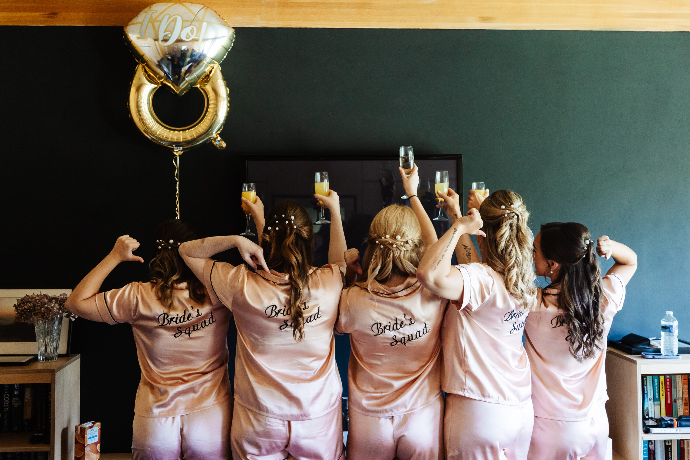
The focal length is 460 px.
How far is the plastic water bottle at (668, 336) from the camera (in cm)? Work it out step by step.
Edges: (669, 311), (668, 355)
Real span ≈ 25.2 cm
Span in the image = √((669 - 668)² + (355 - 311)²) = 44 px
Distance = focal length · real span / span in the image = 460 · 25.2 / 44 = 263.5 cm
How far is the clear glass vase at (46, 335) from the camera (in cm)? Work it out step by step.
Edges: (48, 319), (53, 360)
Real span ≈ 22.3 cm
Span in the image = √((53 - 48)² + (360 - 319)²) = 41 px
Distance = focal length · real span / span in the image = 460 · 22.3 / 41 = 250.2 cm
